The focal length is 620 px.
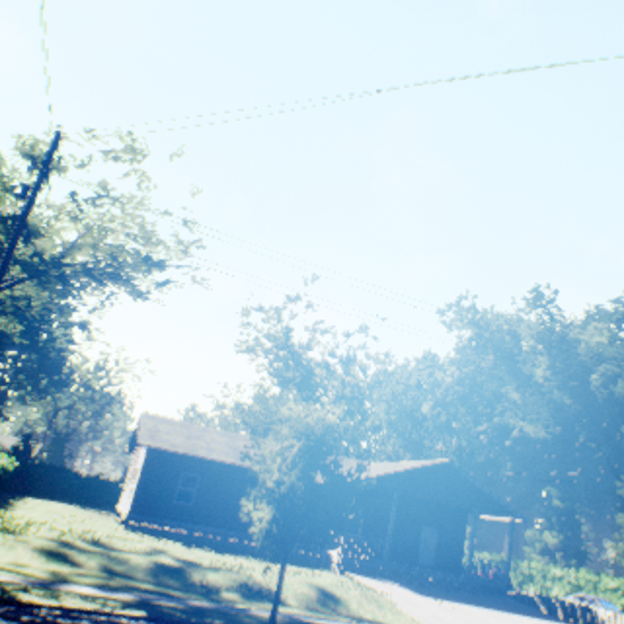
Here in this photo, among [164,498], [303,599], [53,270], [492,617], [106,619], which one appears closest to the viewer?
[106,619]

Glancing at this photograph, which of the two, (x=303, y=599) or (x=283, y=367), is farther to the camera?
(x=283, y=367)

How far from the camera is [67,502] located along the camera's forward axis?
170ft

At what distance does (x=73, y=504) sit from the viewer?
50200 millimetres

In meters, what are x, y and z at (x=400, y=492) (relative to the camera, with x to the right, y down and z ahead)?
(4.90, 9.68, 33.21)

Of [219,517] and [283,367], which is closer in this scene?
[219,517]

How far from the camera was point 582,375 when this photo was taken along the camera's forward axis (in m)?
76.5

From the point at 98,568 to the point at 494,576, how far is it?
22937 mm

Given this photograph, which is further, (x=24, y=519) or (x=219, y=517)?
(x=219, y=517)

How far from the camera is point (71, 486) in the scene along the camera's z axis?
53.4 m

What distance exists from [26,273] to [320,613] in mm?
16346

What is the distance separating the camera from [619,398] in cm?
7103

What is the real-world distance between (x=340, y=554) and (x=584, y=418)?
55.9m

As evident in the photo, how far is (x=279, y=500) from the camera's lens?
1772 centimetres

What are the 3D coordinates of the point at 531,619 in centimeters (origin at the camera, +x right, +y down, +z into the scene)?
(1028, 1429, 2832)

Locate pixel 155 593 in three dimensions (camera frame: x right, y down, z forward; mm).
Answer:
(-4693, 8698, 20051)

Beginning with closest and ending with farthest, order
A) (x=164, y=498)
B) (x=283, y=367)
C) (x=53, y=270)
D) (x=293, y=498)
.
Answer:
(x=293, y=498) < (x=53, y=270) < (x=164, y=498) < (x=283, y=367)

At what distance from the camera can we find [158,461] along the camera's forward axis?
34.8 meters

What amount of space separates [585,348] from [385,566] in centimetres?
5173

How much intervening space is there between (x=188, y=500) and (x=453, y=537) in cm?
1815

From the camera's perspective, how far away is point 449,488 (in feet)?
112

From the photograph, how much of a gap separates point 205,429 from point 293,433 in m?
22.6

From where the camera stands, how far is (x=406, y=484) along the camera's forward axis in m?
33.4
